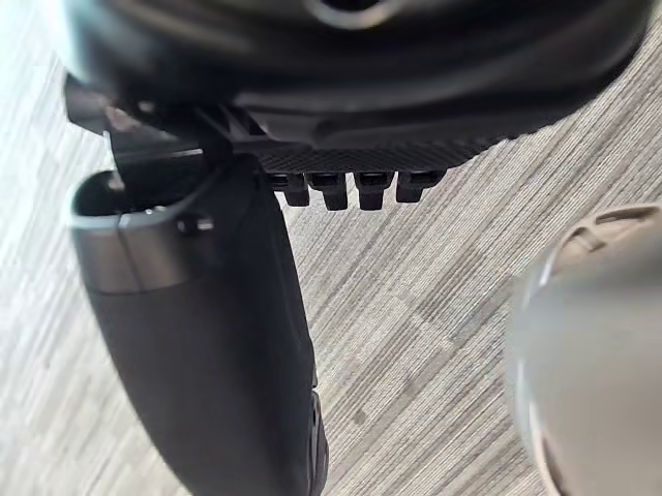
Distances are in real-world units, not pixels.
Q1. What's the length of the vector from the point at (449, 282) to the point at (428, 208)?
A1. Straight line: 15cm.

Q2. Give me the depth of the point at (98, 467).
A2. Maybe 100cm.

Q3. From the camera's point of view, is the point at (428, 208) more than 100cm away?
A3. No.

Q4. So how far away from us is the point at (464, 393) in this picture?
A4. Somewhere near 56cm.

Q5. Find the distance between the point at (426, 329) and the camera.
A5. It's 60cm away.

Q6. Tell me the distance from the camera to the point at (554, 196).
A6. Estimated at 52cm.

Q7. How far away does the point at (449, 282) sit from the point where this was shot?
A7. It's about 59cm away.

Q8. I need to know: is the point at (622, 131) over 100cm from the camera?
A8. No.

